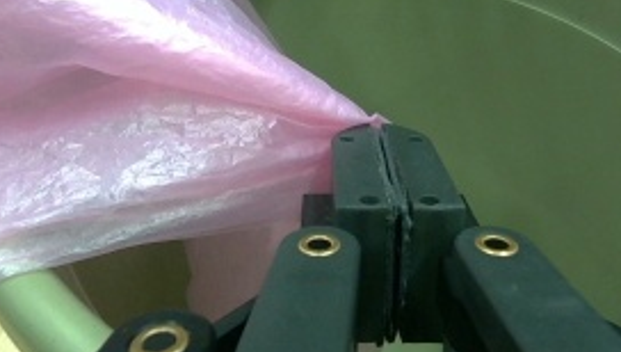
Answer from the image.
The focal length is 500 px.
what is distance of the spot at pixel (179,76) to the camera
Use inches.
I'd say 4.9 in.
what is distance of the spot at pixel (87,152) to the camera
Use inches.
I'd say 4.9 in.
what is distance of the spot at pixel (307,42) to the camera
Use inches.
I'd say 8.8 in.
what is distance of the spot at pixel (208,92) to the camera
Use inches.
I'd say 5.1 in.
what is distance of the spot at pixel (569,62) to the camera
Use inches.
I'd say 7.6 in.
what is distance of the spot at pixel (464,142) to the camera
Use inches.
I'd say 9.1 in.
